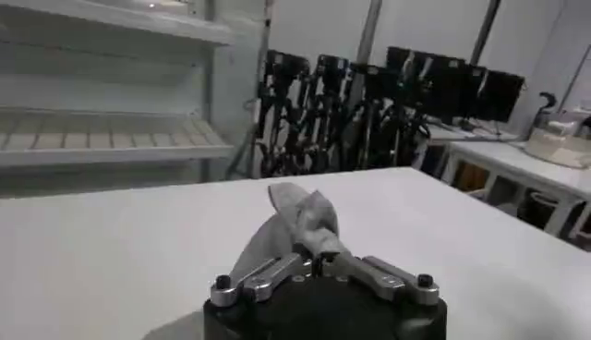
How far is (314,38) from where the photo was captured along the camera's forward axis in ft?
5.644

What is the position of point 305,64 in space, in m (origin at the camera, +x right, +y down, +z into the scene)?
(0.032, -0.399, 1.109)

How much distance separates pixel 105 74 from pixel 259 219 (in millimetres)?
938

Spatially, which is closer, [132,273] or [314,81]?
[132,273]

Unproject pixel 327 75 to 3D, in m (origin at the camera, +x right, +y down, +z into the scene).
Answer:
(0.139, -0.443, 1.369)

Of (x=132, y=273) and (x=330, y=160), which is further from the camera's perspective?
(x=330, y=160)

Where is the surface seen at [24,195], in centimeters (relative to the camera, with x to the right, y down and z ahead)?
(-96.3, 7.6, 107.0)

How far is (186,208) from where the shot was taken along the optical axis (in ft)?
1.750

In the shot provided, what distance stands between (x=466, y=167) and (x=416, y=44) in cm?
101.1

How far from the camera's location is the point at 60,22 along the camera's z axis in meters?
0.976

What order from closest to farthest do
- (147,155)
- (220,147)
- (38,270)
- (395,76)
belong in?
(38,270) → (147,155) → (220,147) → (395,76)

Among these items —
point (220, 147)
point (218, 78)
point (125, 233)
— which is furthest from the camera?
point (218, 78)

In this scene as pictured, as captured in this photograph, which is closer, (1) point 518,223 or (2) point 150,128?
(1) point 518,223

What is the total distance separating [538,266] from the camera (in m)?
0.573

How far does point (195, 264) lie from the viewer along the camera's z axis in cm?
41.1

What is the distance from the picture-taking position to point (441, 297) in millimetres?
437

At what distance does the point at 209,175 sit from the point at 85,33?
0.695 metres

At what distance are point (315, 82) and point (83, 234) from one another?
3.426 feet

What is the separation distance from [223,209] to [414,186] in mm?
548

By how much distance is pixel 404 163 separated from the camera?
168.1 cm

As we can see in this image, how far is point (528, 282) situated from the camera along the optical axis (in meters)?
0.517

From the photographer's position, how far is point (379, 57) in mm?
2059

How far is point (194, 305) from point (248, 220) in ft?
0.663
